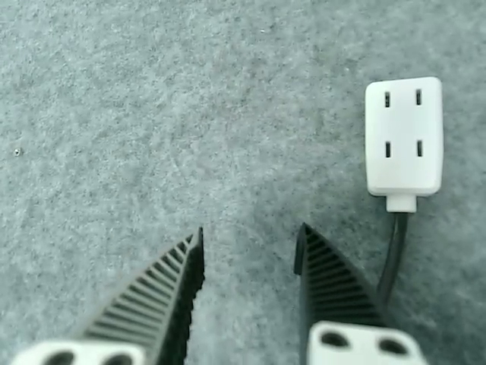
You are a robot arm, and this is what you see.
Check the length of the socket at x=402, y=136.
2 inches
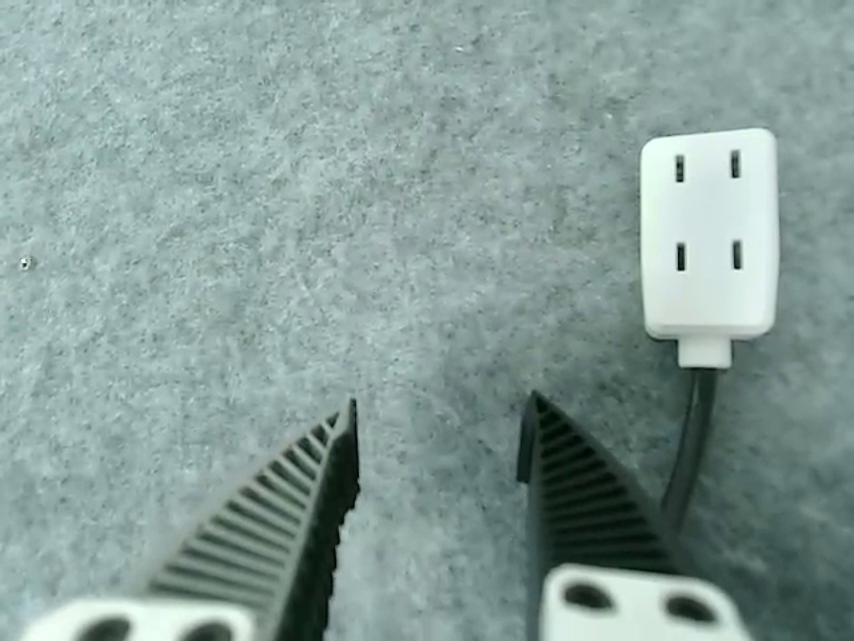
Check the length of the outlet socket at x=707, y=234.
2 inches
